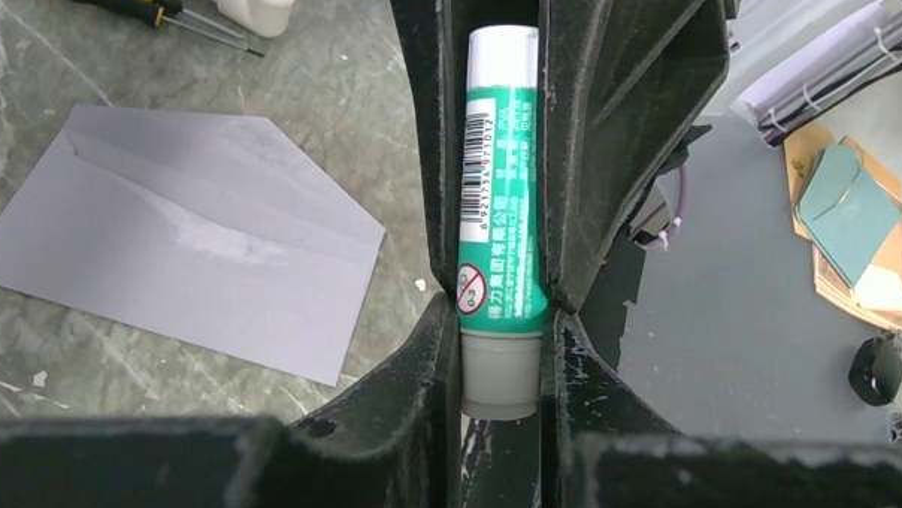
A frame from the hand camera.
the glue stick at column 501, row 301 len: 0.08 meters.
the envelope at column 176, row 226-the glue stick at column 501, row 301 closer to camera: The glue stick.
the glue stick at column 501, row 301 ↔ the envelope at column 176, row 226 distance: 0.39 meters.
